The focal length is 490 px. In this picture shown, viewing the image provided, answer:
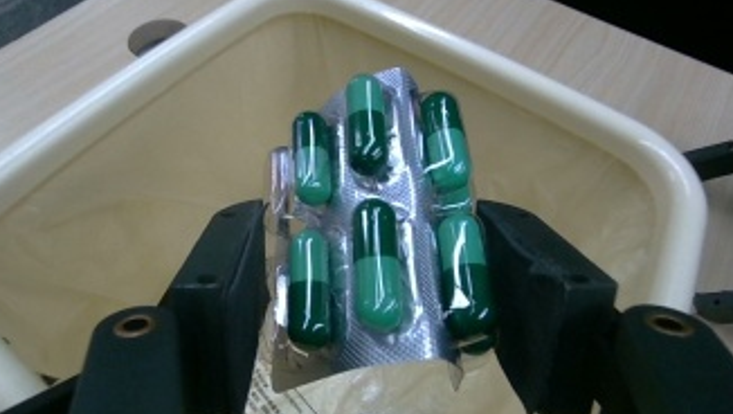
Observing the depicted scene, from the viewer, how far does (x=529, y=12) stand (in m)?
0.433

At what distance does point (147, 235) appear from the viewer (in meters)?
0.171

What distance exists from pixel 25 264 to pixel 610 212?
0.178m

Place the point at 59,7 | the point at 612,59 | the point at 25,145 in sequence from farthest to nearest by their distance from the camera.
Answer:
the point at 59,7, the point at 612,59, the point at 25,145

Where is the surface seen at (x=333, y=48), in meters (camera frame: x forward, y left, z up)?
(0.191, 0.013, 0.062)

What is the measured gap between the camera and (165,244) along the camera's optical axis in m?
0.183

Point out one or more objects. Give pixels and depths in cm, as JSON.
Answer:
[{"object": "cream bin", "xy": [1, 178], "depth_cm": 11.1}]

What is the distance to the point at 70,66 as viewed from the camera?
34.4 cm

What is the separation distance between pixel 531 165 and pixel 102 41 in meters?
0.339

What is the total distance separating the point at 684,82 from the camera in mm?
404

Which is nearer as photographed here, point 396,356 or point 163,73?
point 396,356

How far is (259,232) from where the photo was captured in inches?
3.66

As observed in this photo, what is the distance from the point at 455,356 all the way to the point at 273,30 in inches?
5.56

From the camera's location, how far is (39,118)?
314 mm

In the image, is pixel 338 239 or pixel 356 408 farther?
pixel 356 408

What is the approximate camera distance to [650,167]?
14.9cm

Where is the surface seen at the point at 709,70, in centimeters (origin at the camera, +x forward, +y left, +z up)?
(41.4, -27.7, 11.0)

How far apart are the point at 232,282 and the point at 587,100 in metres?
0.130
